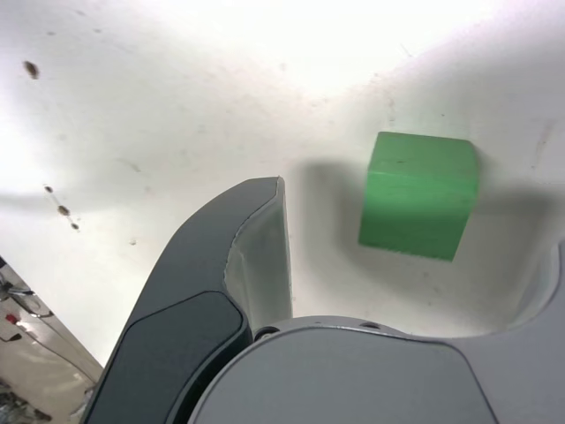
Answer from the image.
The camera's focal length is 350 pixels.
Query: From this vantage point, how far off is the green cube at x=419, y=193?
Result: 5.3 in
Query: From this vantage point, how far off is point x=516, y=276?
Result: 7.2 in
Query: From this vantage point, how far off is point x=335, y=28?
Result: 5.7 in
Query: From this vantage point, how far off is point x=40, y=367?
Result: 119.0 in
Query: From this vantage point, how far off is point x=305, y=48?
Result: 6.1 in
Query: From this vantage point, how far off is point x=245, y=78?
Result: 6.7 in
